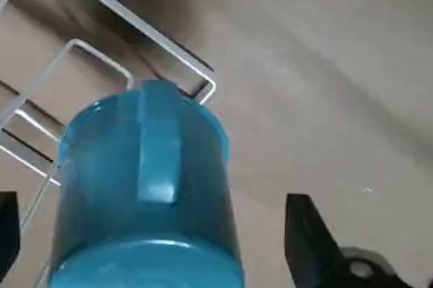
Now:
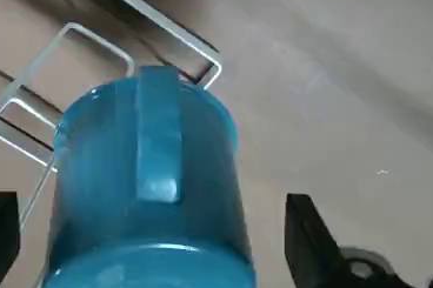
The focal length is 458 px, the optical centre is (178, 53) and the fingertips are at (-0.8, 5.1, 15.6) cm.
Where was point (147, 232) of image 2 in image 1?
[146, 229]
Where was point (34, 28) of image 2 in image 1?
[40, 44]
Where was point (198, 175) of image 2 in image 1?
[193, 181]
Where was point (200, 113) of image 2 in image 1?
[196, 125]
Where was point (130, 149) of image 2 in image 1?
[132, 155]
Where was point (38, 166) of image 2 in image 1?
[38, 176]
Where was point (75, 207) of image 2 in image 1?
[80, 207]
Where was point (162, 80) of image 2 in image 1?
[163, 93]
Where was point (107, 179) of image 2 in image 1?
[110, 182]
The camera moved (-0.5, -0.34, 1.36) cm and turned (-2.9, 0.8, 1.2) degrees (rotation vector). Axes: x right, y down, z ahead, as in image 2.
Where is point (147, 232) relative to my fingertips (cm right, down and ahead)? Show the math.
Match in image 1: (146, 229)
Lens distortion: small
Corrected for the turn = (146, 229) rotated by (2.9, -0.8, -1.2) degrees = (144, 204)
Disparity in y = 204 - 232 = -28 px
Pixels from centre = 204 - 53 = 151 px
Depth = (focal length × move down - pixels from centre × move ahead) / disparity = (458 × (-0.34) - 151 × 1.36) / (-28) = (-155.72 - 205.36) / (-28) = -361.08 / (-28) = 12.9 cm
Right of the camera = (x - centre x) × depth / focal length = (147 - 178) × 12.9 / 458 = -0.9 cm
Down from the camera = (y - centre y) × depth / focal length = (232 - 53) × 12.9 / 458 = 5.0 cm
From the fingertips = (right, down, depth) - fingertips = (-0.9, 5.0, 12.9) - (-0.8, 5.1, 15.6) = (-0.1, -0.1, -2.7) cm
If I closed now, would that point be between the fingertips? maybe
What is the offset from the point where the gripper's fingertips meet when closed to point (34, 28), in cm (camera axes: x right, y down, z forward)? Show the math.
Match in image 1: (40, 44)
Lens distortion: small
Corrected for the turn = (40, 44) rotated by (2.9, -0.8, -1.2) degrees = (32, 24)
Disparity in y = 24 - 28 = -4 px, too small to triangulate
Depth by eye ≈ 28.1 cm
Right of the camera = (x - centre x) × depth / focal length = (34 - 178) × 28.1 / 458 = -8.8 cm
Down from the camera = (y - centre y) × depth / focal length = (28 - 53) × 28.1 / 458 = -1.5 cm
From the fingertips = (right, down, depth) - fingertips = (-8.8, -1.5, 28.1) - (-0.8, 5.1, 15.6) = (-8.0, -6.6, 12.5) cm
If I closed now, would that point be between the fingertips? no
